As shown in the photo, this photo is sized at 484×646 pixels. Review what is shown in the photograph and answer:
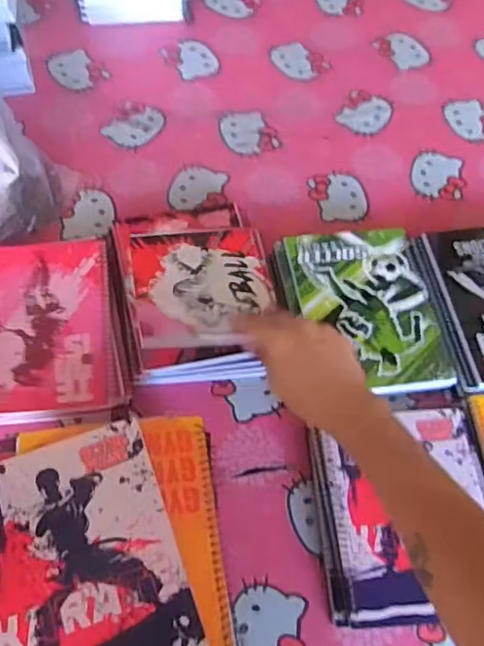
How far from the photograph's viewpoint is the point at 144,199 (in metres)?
0.761

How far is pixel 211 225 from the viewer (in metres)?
0.706

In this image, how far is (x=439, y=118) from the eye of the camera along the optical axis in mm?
886

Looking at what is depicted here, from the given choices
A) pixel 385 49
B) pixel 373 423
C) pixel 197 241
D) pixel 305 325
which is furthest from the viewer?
pixel 385 49

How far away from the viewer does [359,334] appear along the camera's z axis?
654 millimetres

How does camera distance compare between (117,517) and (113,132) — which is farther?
(113,132)

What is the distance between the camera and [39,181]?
2.230 ft

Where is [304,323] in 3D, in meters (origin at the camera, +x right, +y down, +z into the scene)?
(0.055, 0.001, 0.537)

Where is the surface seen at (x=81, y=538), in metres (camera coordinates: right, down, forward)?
(-0.116, 0.156, 0.420)

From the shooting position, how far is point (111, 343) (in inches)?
24.44

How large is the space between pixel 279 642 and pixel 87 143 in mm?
633

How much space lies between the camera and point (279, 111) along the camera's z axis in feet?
2.819

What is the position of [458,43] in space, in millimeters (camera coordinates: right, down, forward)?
(334, -432, 974)

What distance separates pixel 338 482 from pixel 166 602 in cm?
22.8

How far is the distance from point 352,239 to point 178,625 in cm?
47.1

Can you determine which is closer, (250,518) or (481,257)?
(250,518)

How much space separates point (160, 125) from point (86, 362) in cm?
38.6

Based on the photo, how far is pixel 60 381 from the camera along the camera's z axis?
0.585 m

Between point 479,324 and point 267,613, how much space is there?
385 mm

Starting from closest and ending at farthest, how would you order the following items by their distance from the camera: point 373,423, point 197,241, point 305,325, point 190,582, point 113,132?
point 190,582 → point 373,423 → point 305,325 → point 197,241 → point 113,132

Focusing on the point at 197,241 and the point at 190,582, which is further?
the point at 197,241

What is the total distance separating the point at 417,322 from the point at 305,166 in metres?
0.274

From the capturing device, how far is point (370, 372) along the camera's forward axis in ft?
2.055
